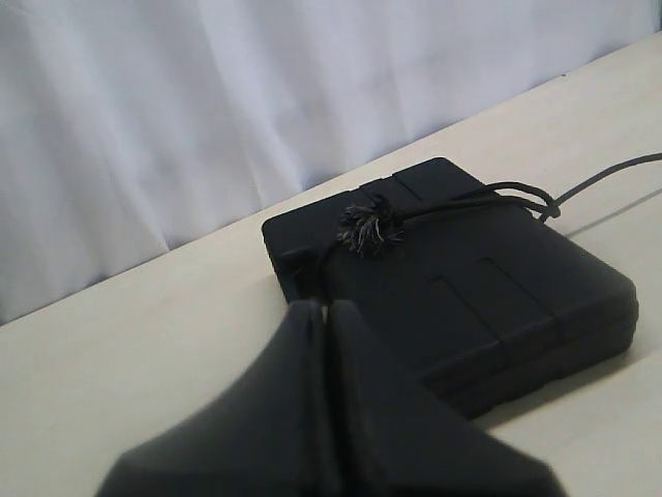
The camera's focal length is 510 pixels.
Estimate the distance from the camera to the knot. 0.430 metres
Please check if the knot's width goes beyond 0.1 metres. no
